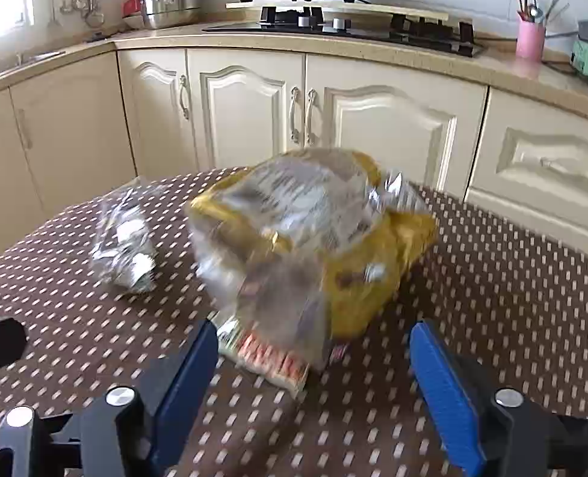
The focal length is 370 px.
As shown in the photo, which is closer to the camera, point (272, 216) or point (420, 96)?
point (272, 216)

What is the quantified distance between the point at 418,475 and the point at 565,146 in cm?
66.5

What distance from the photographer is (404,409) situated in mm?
165

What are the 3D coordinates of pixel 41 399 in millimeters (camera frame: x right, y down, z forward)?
(-147, 93, 162)

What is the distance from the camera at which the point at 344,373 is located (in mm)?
187

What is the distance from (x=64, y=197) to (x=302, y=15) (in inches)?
39.91

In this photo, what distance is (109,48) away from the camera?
3.588 ft

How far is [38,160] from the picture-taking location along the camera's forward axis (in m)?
1.021

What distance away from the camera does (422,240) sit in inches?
8.23

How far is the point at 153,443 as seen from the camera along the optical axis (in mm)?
67

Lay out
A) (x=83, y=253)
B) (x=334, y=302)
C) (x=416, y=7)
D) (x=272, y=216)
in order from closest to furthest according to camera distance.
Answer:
(x=334, y=302) < (x=272, y=216) < (x=83, y=253) < (x=416, y=7)

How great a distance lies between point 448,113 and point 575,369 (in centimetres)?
59.8

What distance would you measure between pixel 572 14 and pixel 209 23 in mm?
1309

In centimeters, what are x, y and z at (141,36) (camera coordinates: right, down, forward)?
(-53.3, -69.0, 106.3)

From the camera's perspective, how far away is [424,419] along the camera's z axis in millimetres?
160

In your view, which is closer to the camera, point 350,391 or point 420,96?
point 350,391

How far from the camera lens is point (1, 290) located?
0.233 meters

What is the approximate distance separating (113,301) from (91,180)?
48.64 inches

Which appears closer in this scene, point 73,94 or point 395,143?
point 395,143

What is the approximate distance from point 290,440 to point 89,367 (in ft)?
0.402

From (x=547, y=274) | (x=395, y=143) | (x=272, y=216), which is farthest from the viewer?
(x=395, y=143)

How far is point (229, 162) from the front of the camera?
1.082 metres

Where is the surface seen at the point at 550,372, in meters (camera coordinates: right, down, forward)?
(0.150, 0.081, 0.171)
